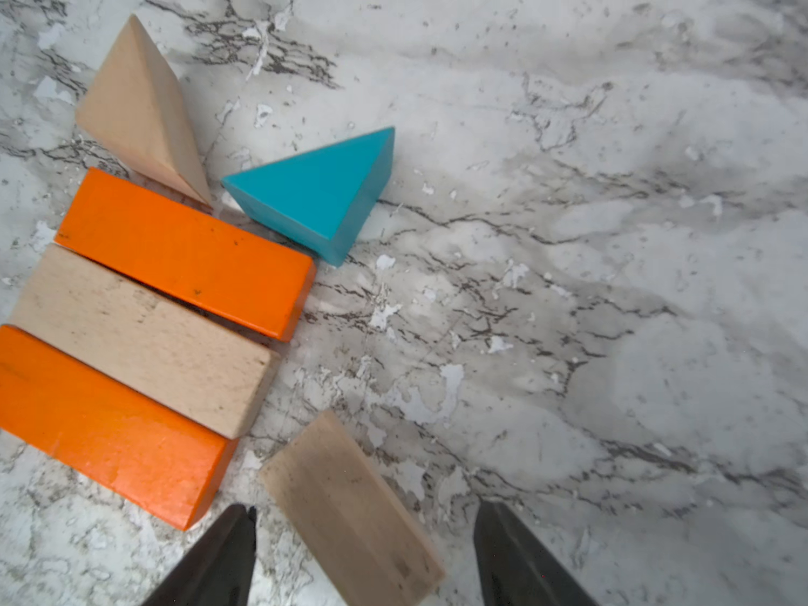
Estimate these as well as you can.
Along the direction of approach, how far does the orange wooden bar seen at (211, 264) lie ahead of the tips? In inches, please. 2.1 inches.
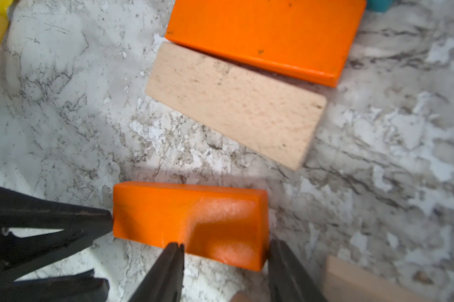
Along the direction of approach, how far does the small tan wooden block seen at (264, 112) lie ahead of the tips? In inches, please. 0.8 inches.
